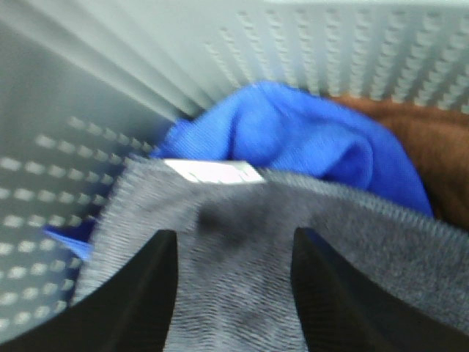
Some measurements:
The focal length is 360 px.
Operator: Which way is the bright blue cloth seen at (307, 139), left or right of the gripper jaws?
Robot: right
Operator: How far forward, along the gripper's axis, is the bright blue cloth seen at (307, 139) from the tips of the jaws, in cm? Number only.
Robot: 5.1
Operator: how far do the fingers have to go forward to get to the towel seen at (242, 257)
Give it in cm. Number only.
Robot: 2.3
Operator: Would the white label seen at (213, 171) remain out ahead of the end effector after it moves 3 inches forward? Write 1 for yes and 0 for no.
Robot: 0
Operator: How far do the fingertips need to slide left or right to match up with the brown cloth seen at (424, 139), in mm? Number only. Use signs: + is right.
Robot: 90
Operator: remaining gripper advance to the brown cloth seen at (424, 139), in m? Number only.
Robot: 0.058
